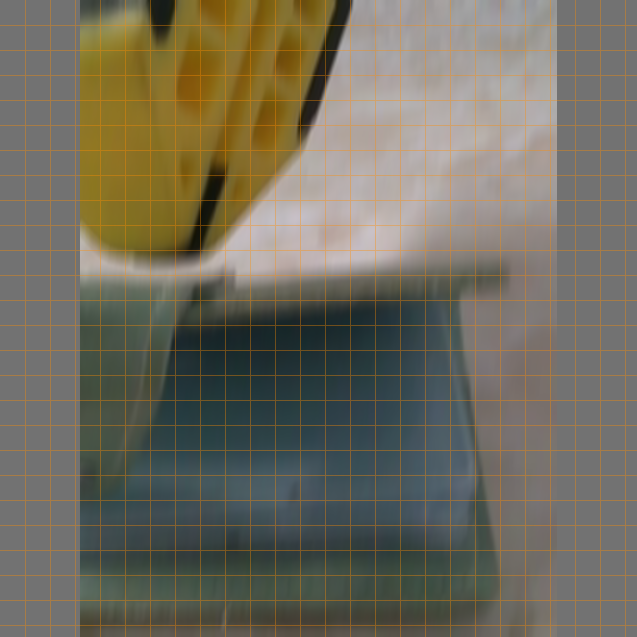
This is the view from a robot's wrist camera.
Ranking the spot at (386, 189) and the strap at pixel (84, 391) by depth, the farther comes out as the spot at (386, 189).
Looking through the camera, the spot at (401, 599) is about 0.114 m away.
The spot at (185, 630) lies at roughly 0.119 m from the camera.
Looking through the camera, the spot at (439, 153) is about 0.273 m away.
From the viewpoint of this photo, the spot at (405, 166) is 0.266 m away.
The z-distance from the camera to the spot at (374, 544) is 0.116 m.
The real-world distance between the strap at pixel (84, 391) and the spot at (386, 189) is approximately 0.164 m.
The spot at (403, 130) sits 0.298 m from the camera.
